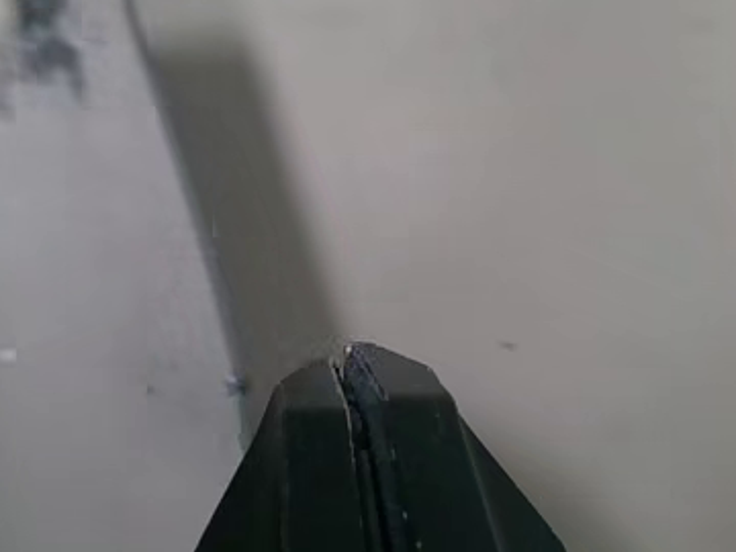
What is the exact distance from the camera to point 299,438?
0.235ft

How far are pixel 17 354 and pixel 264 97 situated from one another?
60mm

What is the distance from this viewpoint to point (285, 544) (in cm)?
6.2

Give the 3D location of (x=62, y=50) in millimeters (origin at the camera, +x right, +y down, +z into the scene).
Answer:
(-53, -39, 137)

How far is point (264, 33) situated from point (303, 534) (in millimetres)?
106

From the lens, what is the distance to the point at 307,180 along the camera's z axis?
0.133 meters

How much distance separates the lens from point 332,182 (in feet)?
0.440

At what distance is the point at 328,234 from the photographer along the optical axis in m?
0.129

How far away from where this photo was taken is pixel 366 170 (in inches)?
5.39

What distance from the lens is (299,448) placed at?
70 millimetres

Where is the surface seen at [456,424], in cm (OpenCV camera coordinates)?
(0.8, 1.4, 7.5)

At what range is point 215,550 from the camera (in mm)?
63

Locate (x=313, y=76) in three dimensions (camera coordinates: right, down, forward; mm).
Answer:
(-10, -35, 144)

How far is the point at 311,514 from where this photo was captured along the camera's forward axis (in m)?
0.064
